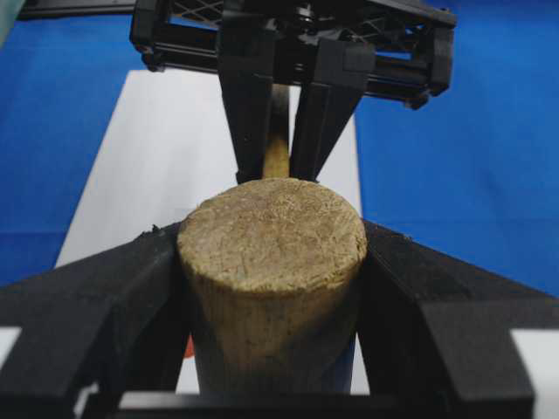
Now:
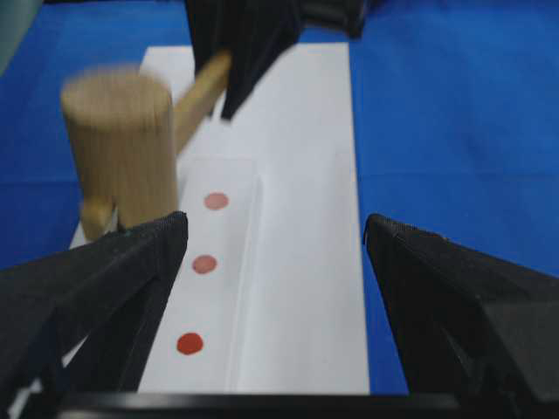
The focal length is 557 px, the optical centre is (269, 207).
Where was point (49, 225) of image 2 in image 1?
hidden
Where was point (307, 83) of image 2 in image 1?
hidden
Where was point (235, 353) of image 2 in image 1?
out of view
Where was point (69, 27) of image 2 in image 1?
[43, 47]
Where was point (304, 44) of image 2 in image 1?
hidden
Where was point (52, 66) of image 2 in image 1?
[23, 94]
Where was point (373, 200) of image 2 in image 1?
hidden
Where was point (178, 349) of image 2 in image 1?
out of view
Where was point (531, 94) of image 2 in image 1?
out of view
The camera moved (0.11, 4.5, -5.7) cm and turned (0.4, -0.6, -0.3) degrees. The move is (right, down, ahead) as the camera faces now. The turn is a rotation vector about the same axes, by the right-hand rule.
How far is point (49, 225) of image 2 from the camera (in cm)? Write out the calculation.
Same point in image 1: hidden, so can't triangulate
Depth by eye ≈ 44.3 cm
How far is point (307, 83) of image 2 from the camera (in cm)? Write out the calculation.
Same point in image 1: hidden, so can't triangulate
Depth by eye ≈ 55.7 cm
